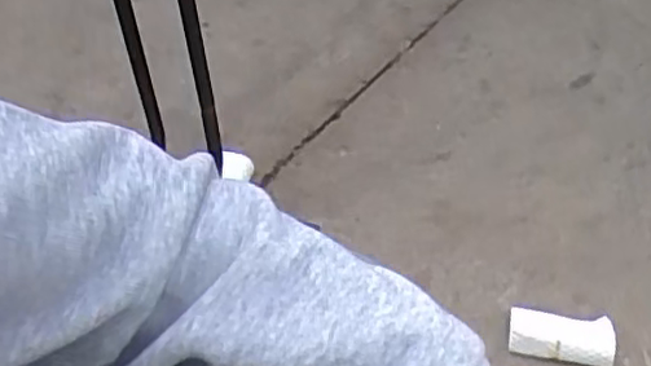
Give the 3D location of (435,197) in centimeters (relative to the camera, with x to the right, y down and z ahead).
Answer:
(16.2, 2.1, 117.6)

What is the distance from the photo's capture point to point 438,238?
1086 mm

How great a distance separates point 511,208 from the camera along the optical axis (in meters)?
1.149

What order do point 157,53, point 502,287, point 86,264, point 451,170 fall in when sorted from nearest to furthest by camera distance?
point 86,264, point 502,287, point 451,170, point 157,53

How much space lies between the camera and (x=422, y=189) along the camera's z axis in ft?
3.864

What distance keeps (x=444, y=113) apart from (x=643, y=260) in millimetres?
387

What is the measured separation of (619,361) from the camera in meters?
0.977

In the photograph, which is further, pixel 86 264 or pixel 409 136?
pixel 409 136

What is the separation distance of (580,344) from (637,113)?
0.484 metres

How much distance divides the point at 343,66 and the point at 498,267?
477mm

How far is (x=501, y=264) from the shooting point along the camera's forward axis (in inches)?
42.15

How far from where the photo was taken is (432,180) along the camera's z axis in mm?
1195

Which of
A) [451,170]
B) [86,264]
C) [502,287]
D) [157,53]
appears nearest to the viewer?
[86,264]

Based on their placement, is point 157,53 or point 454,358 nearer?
point 454,358

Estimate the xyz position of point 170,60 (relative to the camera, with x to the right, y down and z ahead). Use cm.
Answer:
(-25.0, -19.9, 133.0)

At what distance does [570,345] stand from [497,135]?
42.1cm

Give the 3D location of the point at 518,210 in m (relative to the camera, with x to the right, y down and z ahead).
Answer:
(0.281, 0.040, 1.150)

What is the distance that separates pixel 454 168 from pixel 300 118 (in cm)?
26.6

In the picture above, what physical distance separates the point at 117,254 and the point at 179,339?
1.56 inches

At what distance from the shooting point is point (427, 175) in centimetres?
120.1

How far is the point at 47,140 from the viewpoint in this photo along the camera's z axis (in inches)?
11.86

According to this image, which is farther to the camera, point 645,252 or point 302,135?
point 302,135

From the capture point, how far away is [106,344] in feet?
1.027
